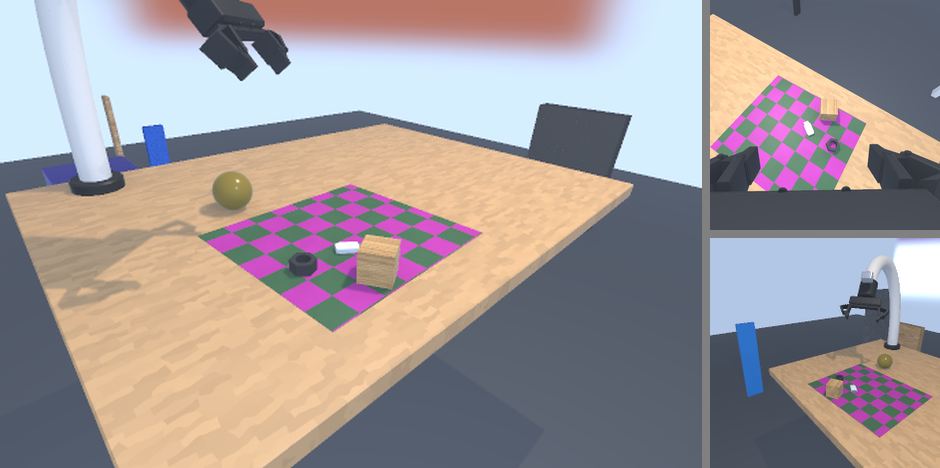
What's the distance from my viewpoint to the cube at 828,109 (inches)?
14.2 in

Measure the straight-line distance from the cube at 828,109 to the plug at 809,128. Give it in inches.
3.0 in

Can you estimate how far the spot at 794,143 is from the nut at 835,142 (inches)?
4.4 in

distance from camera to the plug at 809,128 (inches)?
14.5 in

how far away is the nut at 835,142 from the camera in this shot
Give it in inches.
14.3 in

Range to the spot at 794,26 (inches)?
79.0 in

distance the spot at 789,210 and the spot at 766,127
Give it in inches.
13.6 in

